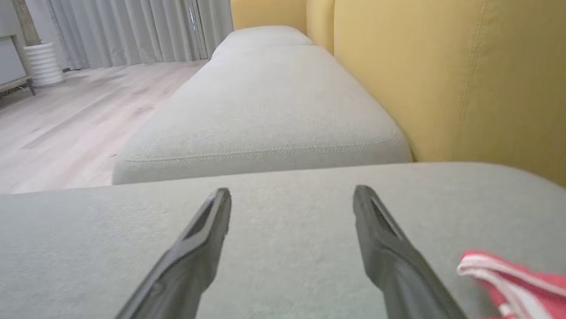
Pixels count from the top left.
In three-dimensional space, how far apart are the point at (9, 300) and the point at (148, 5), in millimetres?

3726 millimetres

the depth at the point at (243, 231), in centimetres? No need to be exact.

27 centimetres

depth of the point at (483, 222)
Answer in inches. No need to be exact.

10 inches

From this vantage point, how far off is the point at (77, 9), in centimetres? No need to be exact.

327 centimetres

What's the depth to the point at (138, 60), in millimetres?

3524 millimetres

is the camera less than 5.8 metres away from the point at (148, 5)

yes

